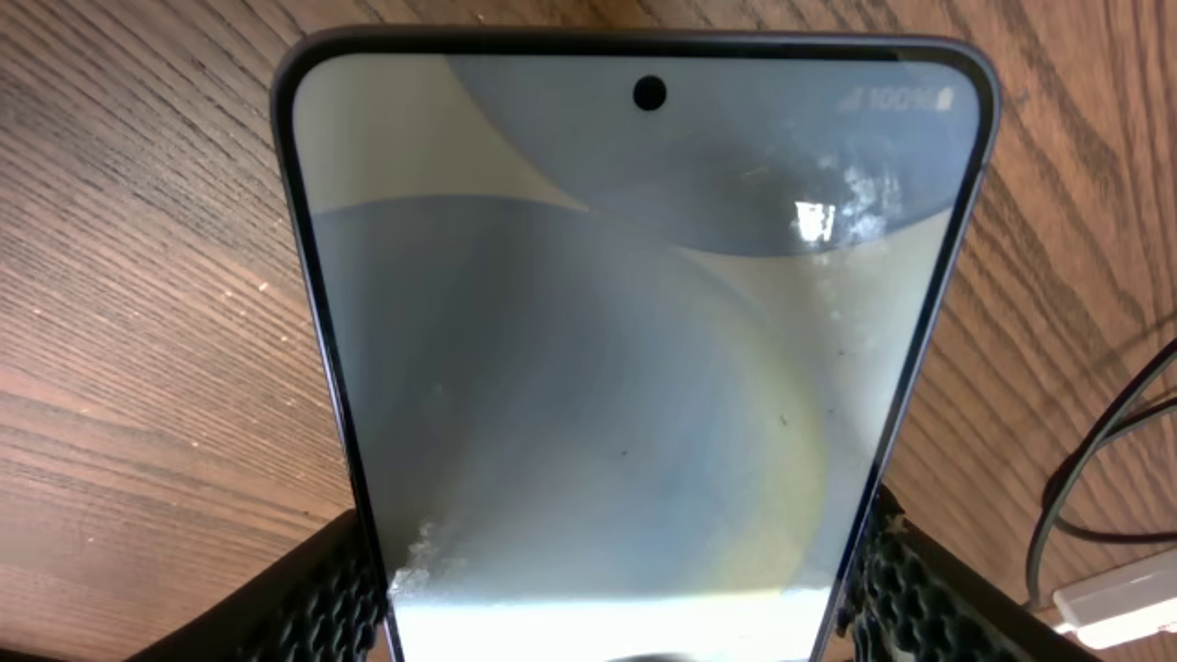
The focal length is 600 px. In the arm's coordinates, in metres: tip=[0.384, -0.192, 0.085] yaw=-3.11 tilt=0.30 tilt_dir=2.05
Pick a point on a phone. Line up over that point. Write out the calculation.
Phone: pixel (631, 219)
Where the gripper would land: (584, 543)
Offset right in the picture ~ 0.007 m
Offset up in the picture ~ 0.054 m
Picture right, in the arm's axes = (cos(yaw), sin(yaw)) = (cos(-3.11), sin(-3.11)) = (-1.000, -0.032)
Picture up, in the arm's axes = (-sin(yaw), cos(yaw)) = (0.032, -1.000)
Move = offset right * picture right + offset up * picture up = 0.007 * (-1.000, -0.032) + 0.054 * (0.032, -1.000) = (-0.005, -0.054) m
New position = tip + move = (0.384, -0.192) + (-0.005, -0.054) = (0.379, -0.246) m
Distance to move = sqrt((-0.005)**2 + (-0.054)**2) = 0.054 m
Lined up to begin with (within 0.02 m)? 0.054 >= 0.02, so no
